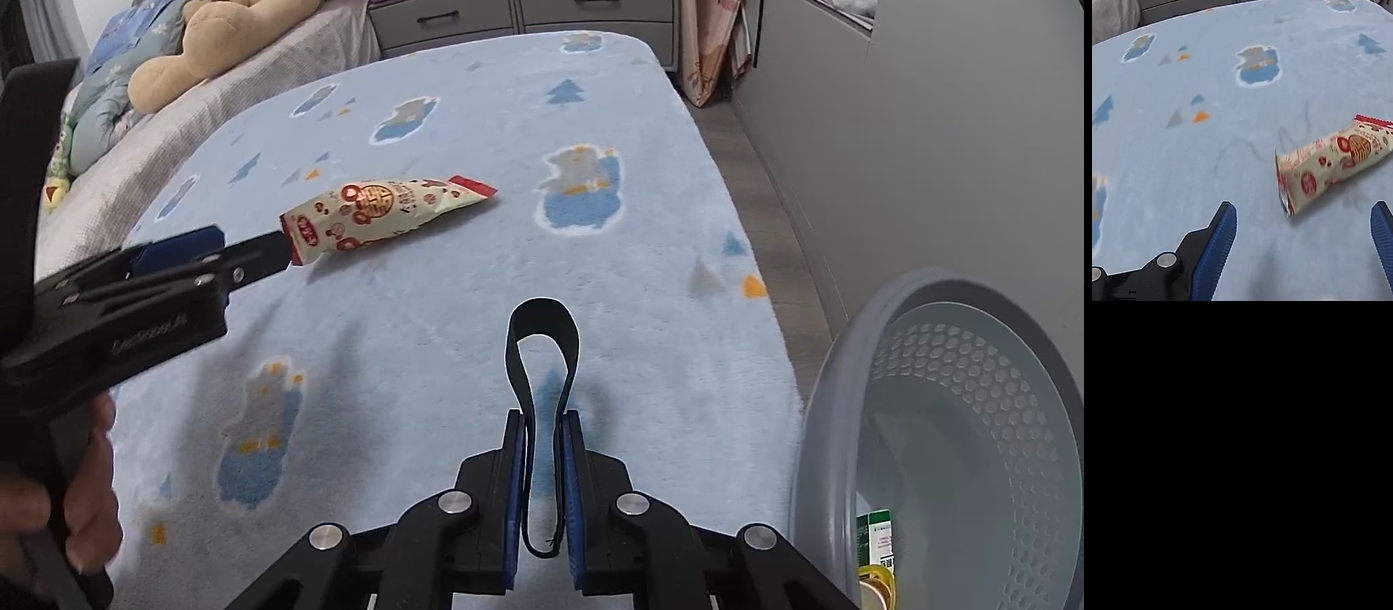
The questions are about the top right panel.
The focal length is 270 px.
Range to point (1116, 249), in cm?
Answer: 18.2 cm
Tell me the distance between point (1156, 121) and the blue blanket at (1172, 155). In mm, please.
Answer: 54 mm
